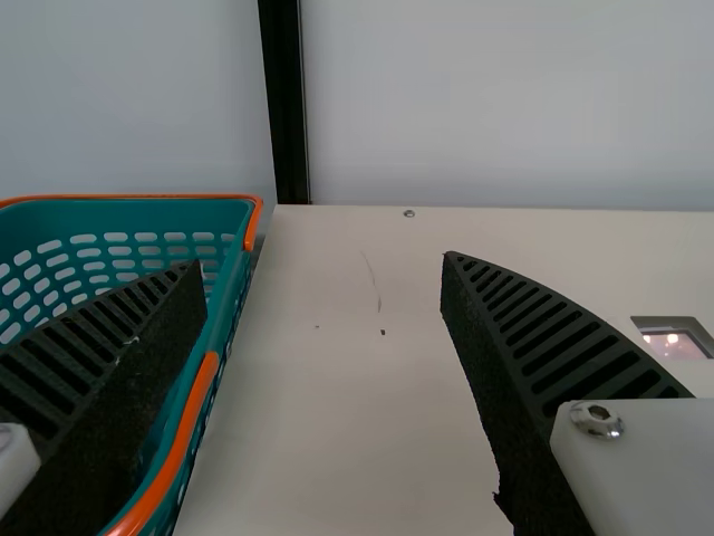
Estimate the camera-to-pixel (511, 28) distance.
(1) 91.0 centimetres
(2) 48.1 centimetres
(2) 48.1 centimetres
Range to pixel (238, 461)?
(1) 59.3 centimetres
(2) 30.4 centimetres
(2) 30.4 centimetres
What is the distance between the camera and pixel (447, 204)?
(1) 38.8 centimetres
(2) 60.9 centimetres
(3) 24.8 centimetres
(2) 60.9 centimetres
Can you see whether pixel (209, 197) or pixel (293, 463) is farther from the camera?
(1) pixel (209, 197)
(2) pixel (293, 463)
(1) pixel (209, 197)
